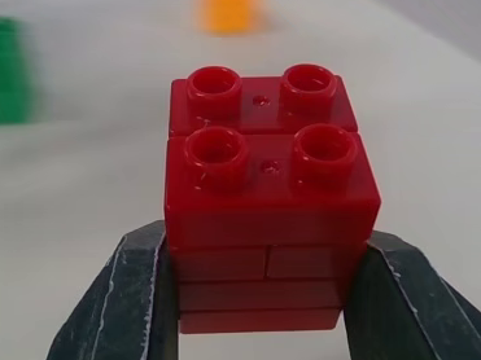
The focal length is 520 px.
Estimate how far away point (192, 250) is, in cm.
8.1
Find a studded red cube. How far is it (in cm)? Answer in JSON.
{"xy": [266, 196], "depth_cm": 7.5}
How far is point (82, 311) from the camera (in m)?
0.069
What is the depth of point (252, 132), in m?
0.086
